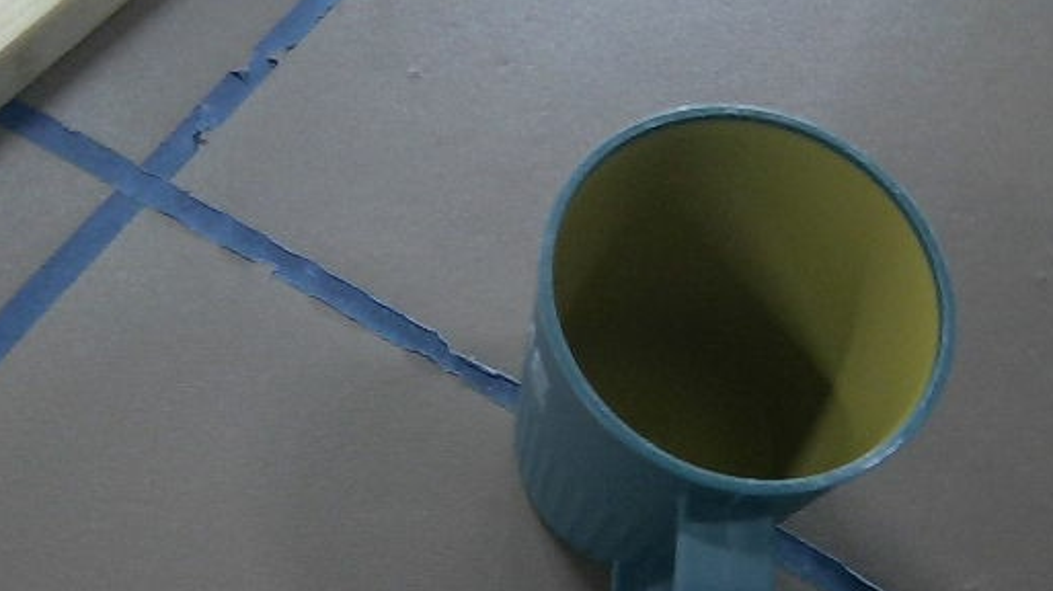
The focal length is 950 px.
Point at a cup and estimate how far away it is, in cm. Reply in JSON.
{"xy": [742, 325], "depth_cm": 26.0}
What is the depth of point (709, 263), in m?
0.244
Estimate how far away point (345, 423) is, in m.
0.256
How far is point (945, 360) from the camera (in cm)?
18.3
